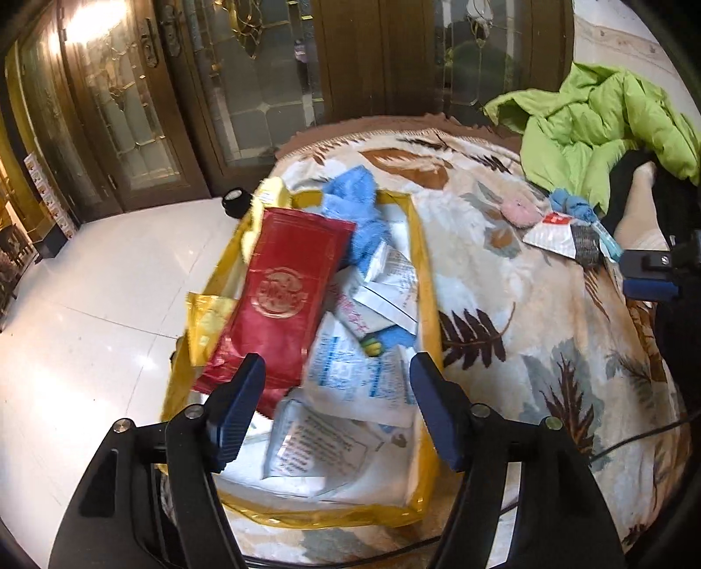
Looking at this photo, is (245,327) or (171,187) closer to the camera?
(245,327)

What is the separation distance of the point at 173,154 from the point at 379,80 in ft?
3.348

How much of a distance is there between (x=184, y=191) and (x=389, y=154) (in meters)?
1.260

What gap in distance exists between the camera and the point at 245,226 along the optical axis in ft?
0.934

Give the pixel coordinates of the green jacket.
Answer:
(605, 117)

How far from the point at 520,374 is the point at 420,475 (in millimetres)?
121

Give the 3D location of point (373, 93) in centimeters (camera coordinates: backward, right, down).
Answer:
(-80.5, 13.1, -71.2)

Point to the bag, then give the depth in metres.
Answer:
(427, 279), 0.200 metres

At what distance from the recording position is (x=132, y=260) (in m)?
1.027

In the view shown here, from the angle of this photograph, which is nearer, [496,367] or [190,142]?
[496,367]

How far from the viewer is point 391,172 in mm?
372

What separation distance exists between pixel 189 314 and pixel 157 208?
5.062 ft

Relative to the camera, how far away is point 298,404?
15.0 centimetres

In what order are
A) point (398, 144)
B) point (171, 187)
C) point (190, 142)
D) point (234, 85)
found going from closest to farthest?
1. point (398, 144)
2. point (234, 85)
3. point (190, 142)
4. point (171, 187)

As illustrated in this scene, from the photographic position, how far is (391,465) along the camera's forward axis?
0.155m

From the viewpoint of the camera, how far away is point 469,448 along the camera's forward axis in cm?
6.1

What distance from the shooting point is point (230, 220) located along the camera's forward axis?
108.9 cm

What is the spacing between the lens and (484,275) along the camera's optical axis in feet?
0.822

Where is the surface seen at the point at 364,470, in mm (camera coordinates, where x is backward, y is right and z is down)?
(-155, 18, 127)
